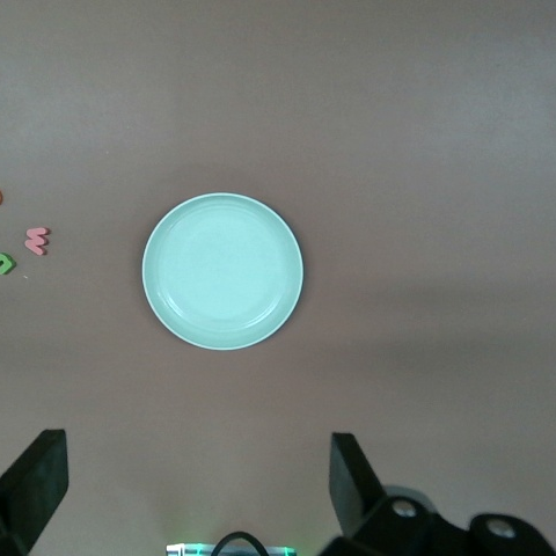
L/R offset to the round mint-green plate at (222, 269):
right by 0.3 cm
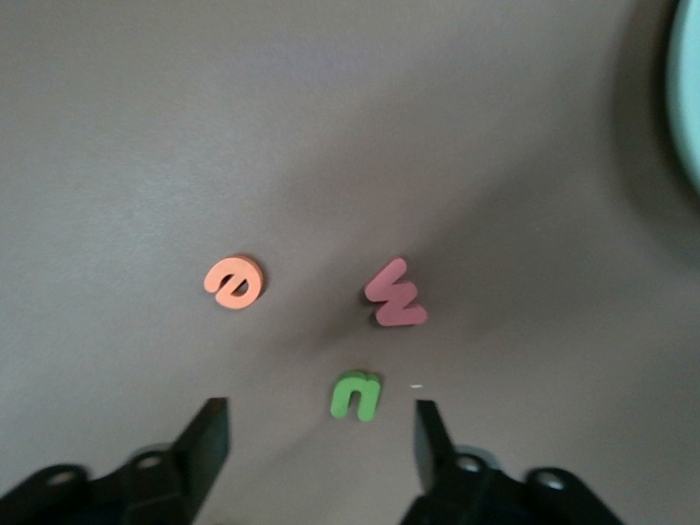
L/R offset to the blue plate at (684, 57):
right by 15.7 cm
